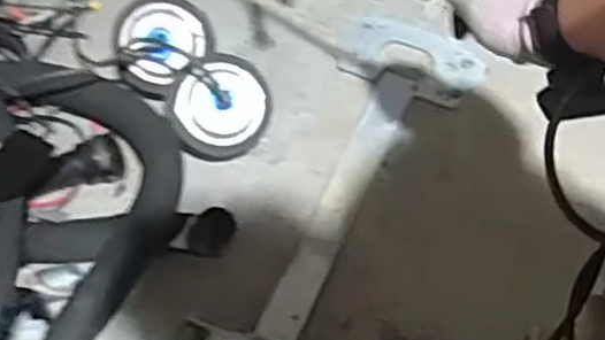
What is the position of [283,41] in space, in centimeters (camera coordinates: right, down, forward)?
(-2.4, -17.7, 111.4)

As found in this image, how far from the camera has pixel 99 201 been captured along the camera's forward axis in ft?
3.487

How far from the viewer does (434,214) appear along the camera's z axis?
1.004 m

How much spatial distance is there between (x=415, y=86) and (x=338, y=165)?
148 mm

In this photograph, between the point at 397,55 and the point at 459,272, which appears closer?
the point at 459,272

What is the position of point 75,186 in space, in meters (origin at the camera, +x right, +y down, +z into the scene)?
(-0.293, 0.022, 1.085)

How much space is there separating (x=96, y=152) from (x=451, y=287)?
474 mm

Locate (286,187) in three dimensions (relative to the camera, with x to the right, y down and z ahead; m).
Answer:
(-0.018, 0.023, 1.021)

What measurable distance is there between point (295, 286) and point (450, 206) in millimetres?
222

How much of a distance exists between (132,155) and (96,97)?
0.297 feet

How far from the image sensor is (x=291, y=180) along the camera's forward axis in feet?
3.365

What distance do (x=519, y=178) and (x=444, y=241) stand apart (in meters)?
0.128

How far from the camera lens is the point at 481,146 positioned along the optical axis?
1016 millimetres

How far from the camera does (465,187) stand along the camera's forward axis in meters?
1.009

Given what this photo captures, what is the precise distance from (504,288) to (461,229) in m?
0.093

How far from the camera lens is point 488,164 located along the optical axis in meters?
1.011

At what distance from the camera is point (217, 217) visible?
0.961 meters

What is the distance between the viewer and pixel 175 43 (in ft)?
3.418

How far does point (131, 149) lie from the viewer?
1099 millimetres

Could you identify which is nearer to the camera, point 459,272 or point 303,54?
point 459,272

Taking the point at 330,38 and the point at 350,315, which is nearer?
the point at 350,315
